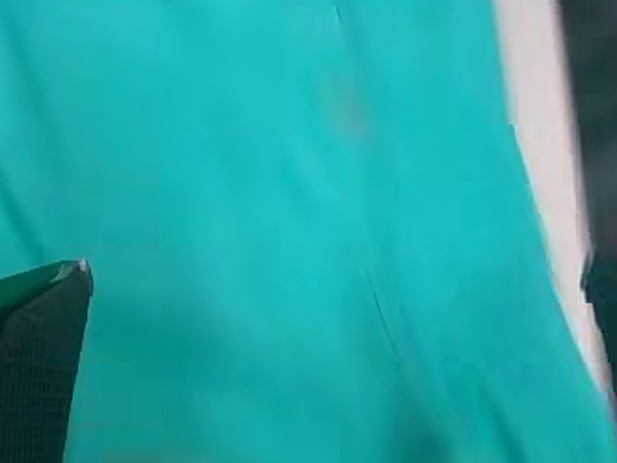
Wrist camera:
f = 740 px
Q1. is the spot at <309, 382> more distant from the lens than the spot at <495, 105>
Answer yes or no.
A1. no

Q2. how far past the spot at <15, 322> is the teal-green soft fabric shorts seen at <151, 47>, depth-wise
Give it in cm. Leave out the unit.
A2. 9.1

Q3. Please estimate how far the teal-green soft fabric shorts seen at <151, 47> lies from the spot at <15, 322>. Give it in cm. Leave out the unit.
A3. 10.5

